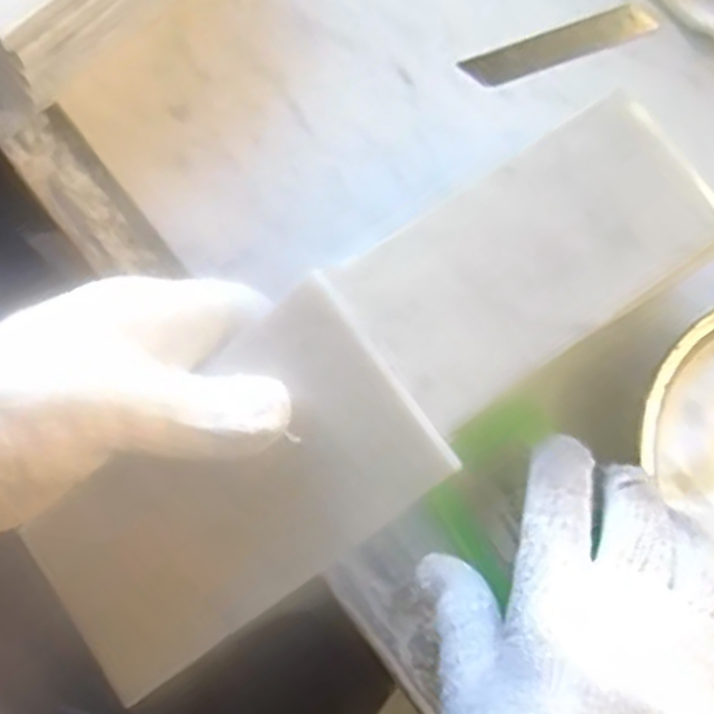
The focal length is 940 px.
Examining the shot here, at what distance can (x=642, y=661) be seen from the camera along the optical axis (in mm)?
313

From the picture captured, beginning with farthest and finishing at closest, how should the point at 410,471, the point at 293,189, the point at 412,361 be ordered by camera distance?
1. the point at 293,189
2. the point at 412,361
3. the point at 410,471

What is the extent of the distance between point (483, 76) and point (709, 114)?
0.114 meters

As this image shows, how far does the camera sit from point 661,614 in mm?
326

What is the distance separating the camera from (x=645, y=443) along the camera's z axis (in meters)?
0.401

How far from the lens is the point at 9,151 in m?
0.459

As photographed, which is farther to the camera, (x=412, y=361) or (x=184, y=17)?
(x=184, y=17)

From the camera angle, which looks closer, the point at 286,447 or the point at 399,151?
the point at 286,447

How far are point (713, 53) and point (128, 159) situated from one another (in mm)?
301

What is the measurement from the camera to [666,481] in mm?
397

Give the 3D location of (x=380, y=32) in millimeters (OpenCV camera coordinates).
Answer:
(12, -162, 472)

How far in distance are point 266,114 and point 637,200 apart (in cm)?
18.0

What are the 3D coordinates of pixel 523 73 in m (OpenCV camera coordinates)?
(0.083, -0.143, 0.480)

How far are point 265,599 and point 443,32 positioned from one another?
0.999 feet

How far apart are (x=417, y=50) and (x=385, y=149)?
0.055 meters

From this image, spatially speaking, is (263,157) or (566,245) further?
(263,157)

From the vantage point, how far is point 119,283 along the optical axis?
1.016ft

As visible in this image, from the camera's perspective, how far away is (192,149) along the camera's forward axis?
0.457 m

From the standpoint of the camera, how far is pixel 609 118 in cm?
40.5

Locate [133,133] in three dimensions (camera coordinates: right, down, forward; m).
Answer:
(-0.109, -0.109, 0.452)

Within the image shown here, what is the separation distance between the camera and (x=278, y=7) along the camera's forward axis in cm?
46.4

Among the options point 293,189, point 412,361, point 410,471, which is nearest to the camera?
point 410,471

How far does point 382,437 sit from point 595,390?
0.159 meters
